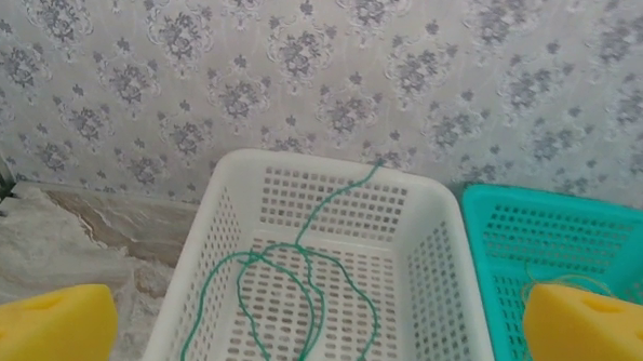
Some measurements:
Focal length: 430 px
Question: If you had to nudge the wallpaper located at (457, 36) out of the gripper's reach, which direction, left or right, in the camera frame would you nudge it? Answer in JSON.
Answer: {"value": "right"}

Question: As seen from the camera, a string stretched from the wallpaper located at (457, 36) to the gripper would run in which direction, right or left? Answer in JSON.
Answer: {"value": "left"}

